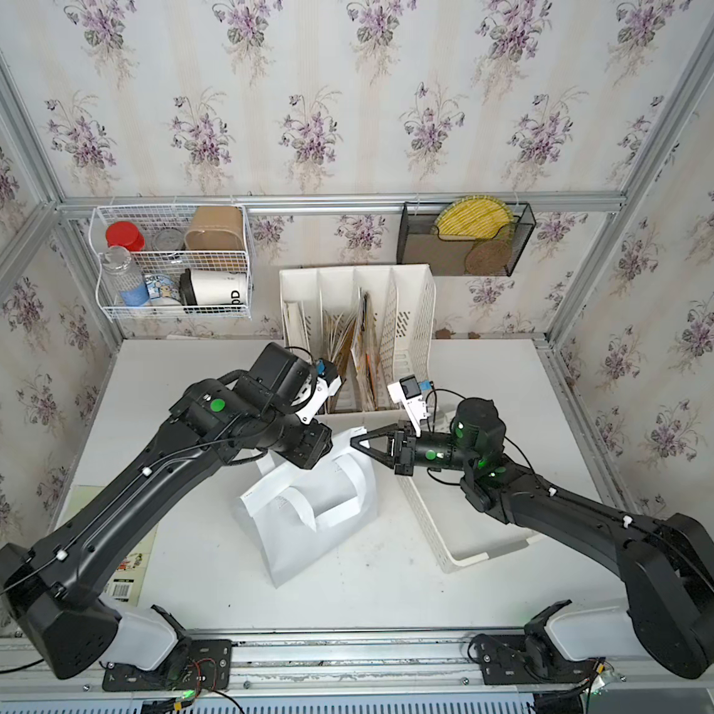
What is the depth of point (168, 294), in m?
0.94
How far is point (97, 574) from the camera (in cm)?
41.1
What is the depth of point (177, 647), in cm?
64.3
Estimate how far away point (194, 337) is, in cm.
125.4
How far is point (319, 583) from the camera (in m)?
0.83
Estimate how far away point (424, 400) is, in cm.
71.6
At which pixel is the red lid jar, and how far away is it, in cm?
(126, 234), 93.3 cm
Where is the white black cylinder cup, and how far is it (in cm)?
(196, 288), 93.6 cm
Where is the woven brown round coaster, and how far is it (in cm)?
(485, 258), 99.0 cm
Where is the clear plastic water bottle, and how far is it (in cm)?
(129, 285), 92.4 cm
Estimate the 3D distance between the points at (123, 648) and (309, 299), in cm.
72.6
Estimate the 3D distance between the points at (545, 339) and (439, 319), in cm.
30.3
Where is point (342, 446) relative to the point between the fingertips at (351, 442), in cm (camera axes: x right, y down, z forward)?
-1.4, 0.6, -0.6
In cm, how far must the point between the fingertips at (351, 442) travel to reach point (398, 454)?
7.9
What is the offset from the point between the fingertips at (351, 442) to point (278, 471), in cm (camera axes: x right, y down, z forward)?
-11.3, 3.7, -5.4
